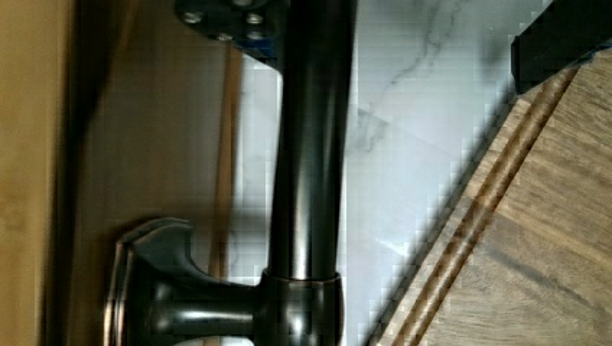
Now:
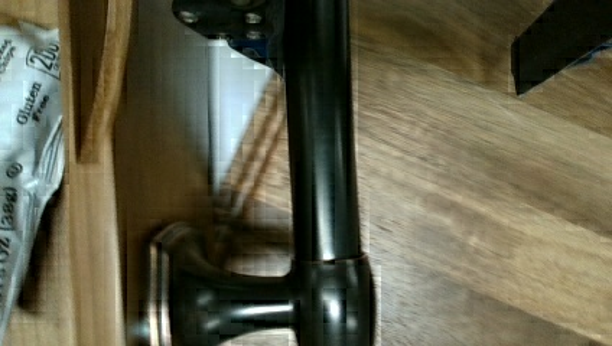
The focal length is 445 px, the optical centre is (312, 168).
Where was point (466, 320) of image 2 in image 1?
out of view
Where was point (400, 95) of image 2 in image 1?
out of view
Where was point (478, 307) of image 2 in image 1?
out of view
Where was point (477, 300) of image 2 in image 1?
out of view
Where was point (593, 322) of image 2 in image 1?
out of view
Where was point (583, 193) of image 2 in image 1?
out of view
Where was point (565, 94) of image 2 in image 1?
out of view
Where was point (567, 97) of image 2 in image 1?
out of view
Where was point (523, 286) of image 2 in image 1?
out of view
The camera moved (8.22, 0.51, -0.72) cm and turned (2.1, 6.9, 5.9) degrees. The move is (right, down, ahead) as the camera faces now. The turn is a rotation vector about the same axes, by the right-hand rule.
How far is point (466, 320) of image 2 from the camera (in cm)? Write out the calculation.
Same point in image 1: out of view, so can't triangulate
Depth ≈ 20.0 cm
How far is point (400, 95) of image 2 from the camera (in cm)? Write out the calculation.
Same point in image 1: out of view, so can't triangulate
Depth ≈ 20.3 cm
